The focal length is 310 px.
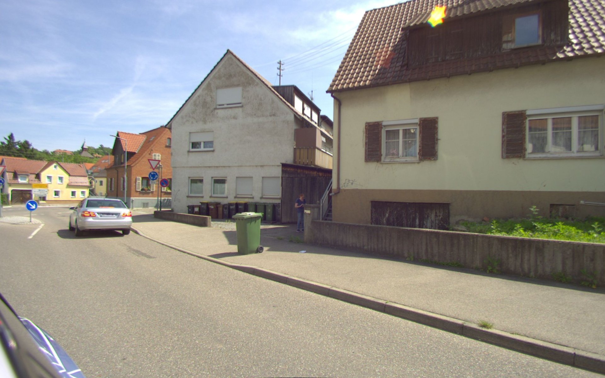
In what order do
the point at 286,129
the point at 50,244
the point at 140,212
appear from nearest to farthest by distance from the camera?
the point at 50,244 < the point at 286,129 < the point at 140,212

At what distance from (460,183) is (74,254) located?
11.4 meters

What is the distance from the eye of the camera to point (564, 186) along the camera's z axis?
8.43 metres

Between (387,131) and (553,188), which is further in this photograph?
(387,131)

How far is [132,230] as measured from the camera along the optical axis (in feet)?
38.3

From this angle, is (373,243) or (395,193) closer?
(373,243)

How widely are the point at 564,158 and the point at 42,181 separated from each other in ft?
229

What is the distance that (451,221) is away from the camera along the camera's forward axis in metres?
9.61

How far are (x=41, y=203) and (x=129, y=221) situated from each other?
5841 centimetres

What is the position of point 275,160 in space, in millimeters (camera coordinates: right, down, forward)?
(-1369, -1657, 19377)

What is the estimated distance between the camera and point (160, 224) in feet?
63.2

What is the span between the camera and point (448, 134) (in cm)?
973

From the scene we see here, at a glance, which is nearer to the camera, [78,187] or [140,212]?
[140,212]

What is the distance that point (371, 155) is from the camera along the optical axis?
1076 cm

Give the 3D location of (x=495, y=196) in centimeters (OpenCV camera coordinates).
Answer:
(574, 23, 913)

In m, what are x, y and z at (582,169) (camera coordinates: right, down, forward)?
(7.49, -0.47, 8.27)

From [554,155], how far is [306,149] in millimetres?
12206

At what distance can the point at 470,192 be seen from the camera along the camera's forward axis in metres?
9.42

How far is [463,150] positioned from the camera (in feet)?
31.3

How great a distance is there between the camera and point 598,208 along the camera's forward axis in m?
8.13

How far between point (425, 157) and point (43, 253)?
11742 mm

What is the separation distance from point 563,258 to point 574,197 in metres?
4.28

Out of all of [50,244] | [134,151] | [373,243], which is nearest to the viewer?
[373,243]
